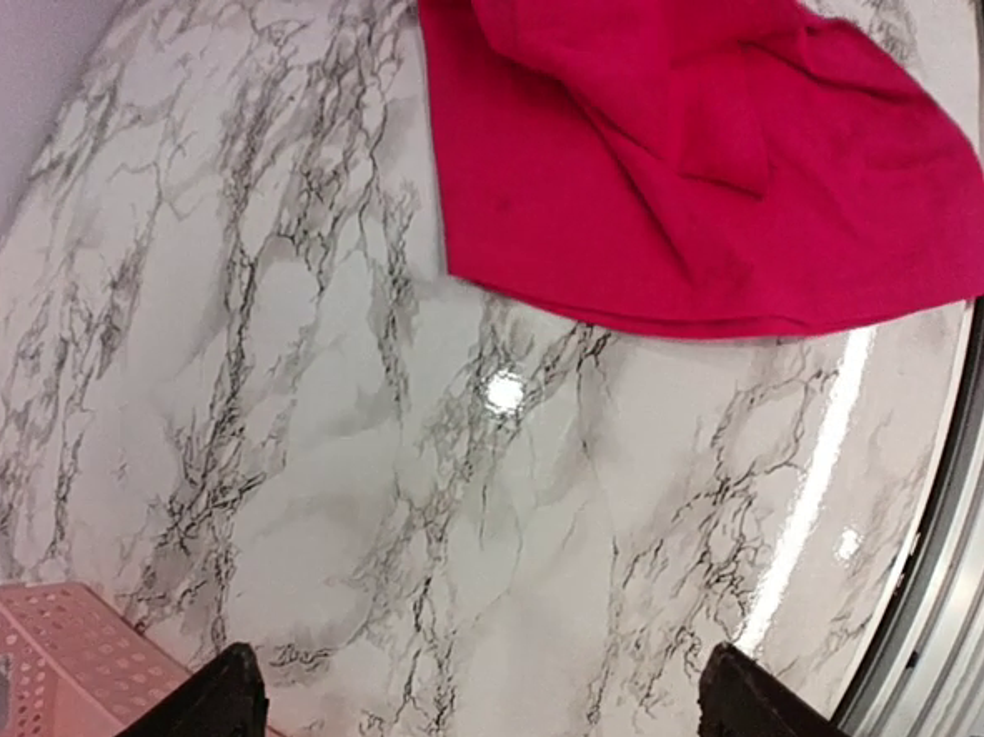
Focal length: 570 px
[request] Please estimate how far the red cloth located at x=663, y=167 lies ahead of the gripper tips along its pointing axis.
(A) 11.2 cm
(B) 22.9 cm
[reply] B
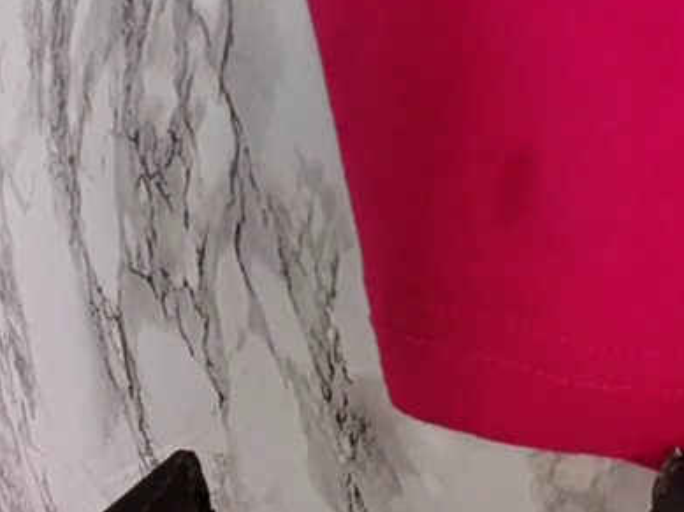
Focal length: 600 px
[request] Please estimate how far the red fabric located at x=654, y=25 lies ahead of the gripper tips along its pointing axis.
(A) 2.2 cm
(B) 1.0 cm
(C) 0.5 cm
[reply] A
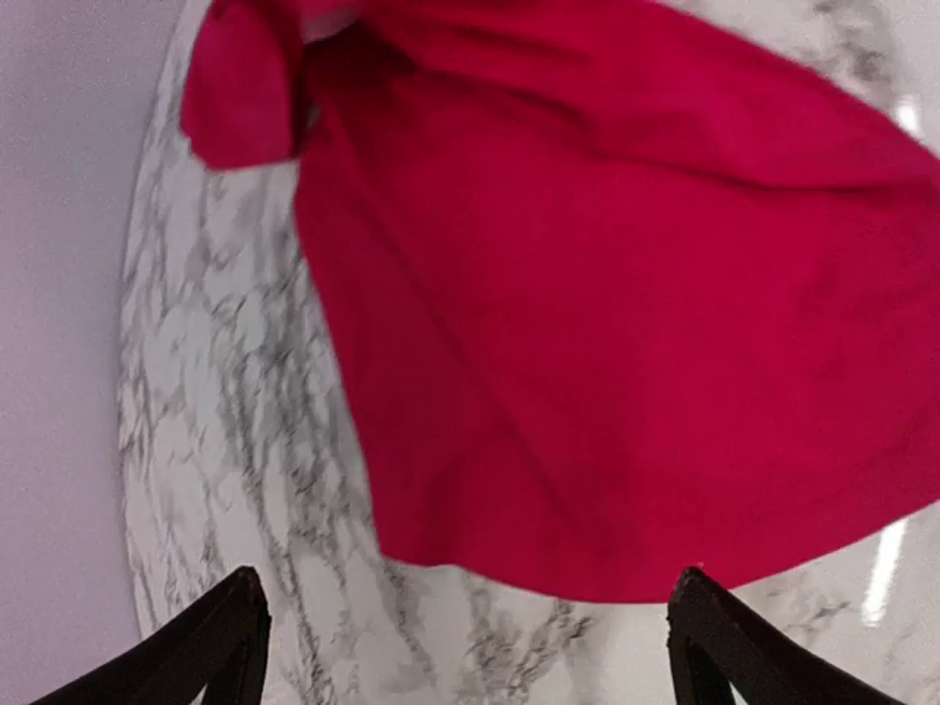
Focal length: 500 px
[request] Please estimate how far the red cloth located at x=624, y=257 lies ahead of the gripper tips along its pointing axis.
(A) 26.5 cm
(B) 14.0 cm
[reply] B
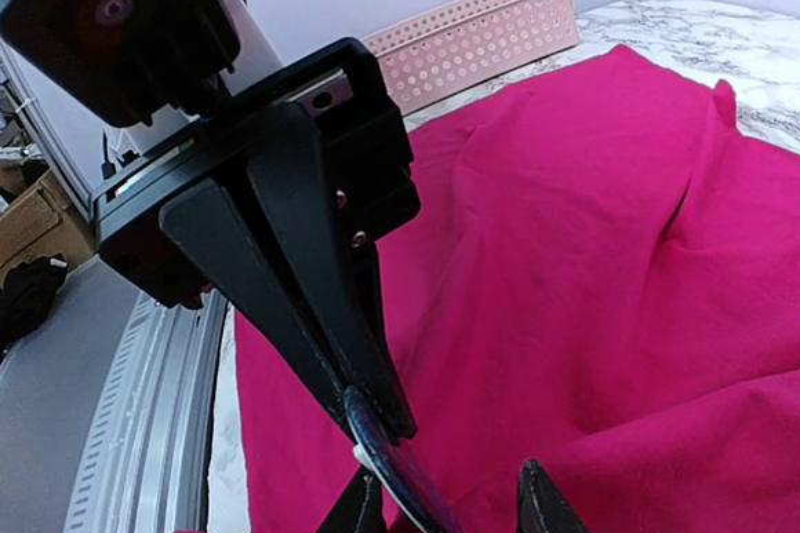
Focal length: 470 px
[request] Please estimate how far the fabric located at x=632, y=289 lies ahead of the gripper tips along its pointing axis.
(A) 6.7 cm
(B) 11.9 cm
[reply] B
